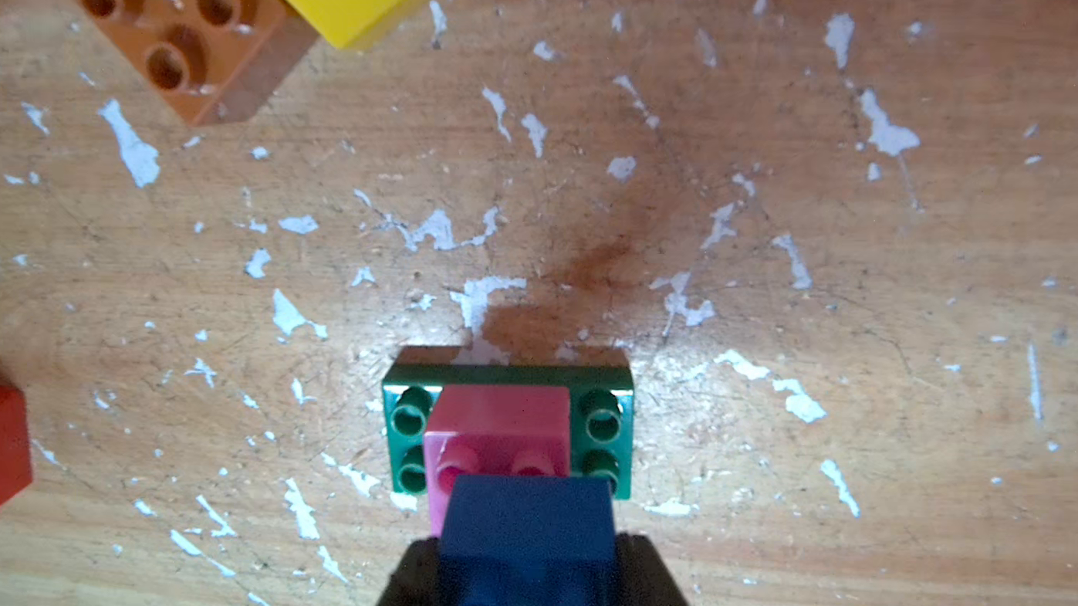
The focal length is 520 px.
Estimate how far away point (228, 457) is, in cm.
15.5
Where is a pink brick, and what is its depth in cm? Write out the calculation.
Position in the image: (496, 428)
Edges: (424, 460), (569, 460)
Span in pixels = 569 - 424 = 145 px
Actual span ≈ 3.1 cm
Depth = focal length × actual span / span in pixels = 520 × 3.1 / 145 = 11.1 cm
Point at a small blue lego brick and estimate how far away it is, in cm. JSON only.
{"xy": [527, 553], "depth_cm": 8.3}
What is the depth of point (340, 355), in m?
0.142
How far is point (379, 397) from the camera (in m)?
0.144
